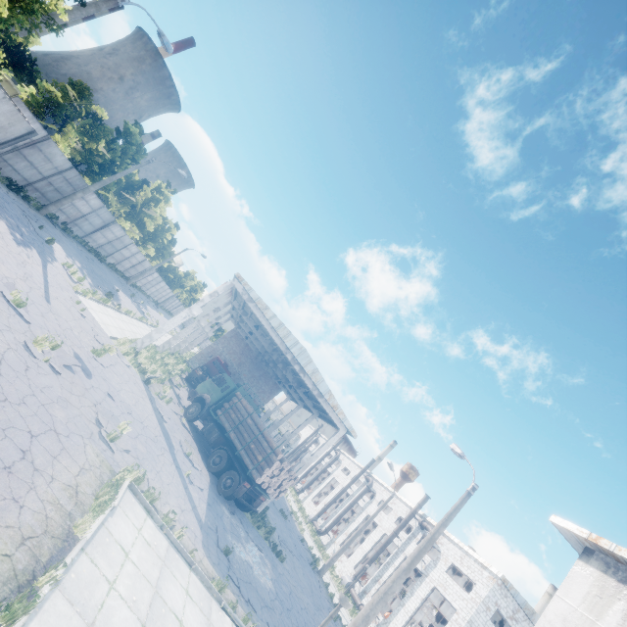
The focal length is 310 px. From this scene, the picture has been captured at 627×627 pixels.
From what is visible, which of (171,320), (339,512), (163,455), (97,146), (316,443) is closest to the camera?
(163,455)

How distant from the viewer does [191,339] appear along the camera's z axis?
32.8 m

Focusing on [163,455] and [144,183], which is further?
[144,183]

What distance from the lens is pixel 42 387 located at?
8.42 metres

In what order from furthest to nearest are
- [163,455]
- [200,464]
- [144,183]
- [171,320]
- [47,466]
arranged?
[144,183] > [171,320] > [200,464] > [163,455] > [47,466]

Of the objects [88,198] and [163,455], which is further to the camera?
[88,198]

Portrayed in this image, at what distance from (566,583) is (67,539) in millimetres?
10130

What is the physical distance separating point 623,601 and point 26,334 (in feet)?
51.7

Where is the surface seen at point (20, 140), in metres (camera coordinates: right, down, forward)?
(-8.42, -4.96, 9.00)

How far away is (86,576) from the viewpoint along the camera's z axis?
225 inches

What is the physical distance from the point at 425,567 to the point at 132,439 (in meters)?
31.9

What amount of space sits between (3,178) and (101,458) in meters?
19.7

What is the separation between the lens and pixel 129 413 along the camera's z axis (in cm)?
1255

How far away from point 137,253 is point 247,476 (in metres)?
33.1

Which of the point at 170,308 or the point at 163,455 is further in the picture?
the point at 170,308

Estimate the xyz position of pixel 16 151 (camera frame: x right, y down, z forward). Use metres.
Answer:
(-17.47, -9.53, 18.42)

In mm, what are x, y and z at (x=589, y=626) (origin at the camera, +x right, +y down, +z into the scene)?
(5196, 5897, 5906)

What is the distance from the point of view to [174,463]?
13.4 meters

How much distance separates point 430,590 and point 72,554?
33.3 m

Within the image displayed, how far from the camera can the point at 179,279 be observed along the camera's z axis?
70.0m

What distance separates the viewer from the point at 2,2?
7.61 metres

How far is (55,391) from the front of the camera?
8844 mm

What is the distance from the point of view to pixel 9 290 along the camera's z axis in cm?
1040
